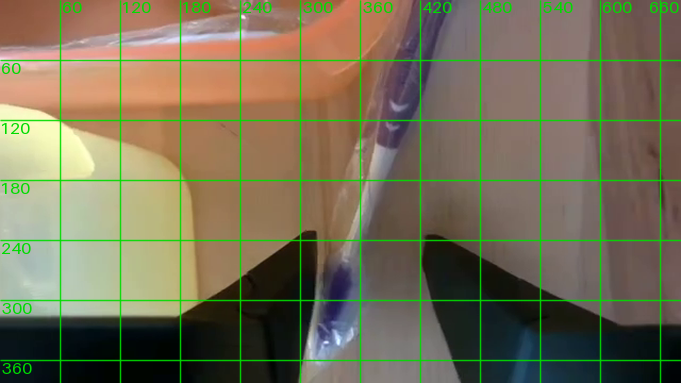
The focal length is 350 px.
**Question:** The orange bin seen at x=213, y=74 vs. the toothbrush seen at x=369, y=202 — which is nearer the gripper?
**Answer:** toothbrush

